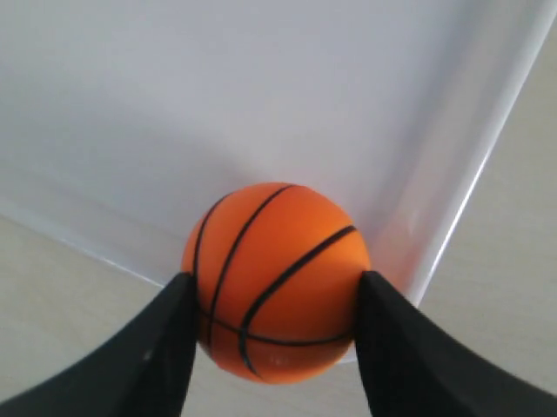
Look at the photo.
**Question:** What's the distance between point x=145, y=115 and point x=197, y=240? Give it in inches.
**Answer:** About 2.8 inches.

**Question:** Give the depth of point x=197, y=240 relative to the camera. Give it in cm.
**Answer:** About 12.1 centimetres.

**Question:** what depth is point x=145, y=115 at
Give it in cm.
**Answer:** About 16.8 centimetres.

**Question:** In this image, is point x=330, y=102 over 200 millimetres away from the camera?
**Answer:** No.

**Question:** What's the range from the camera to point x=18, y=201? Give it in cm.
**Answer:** About 17.9 centimetres.

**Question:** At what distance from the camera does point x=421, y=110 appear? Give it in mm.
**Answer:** About 150 millimetres.

